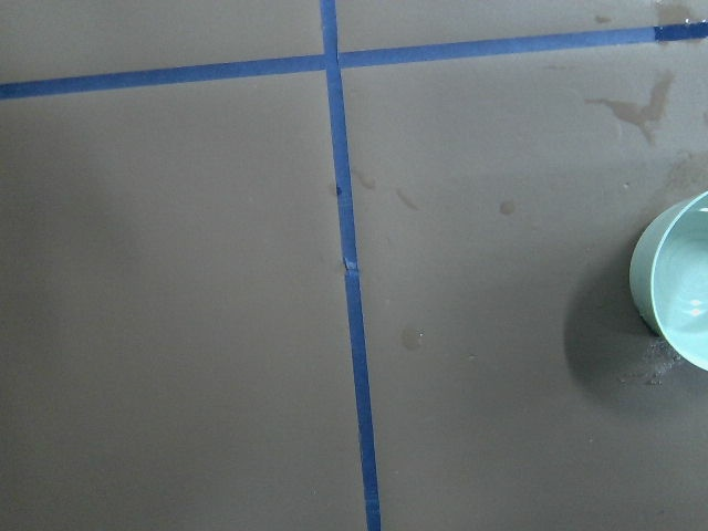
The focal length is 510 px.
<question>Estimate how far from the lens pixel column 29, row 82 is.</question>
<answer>33 cm, roughly.</answer>
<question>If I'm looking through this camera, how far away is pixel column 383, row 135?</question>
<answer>Approximately 33 cm.</answer>
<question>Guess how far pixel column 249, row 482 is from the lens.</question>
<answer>Somewhere near 35 cm.</answer>
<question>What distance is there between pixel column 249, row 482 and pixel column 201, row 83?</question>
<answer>Around 27 cm.</answer>
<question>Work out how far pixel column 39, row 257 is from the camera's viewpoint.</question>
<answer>34 cm or so.</answer>
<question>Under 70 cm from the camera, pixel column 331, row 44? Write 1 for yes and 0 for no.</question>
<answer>1</answer>
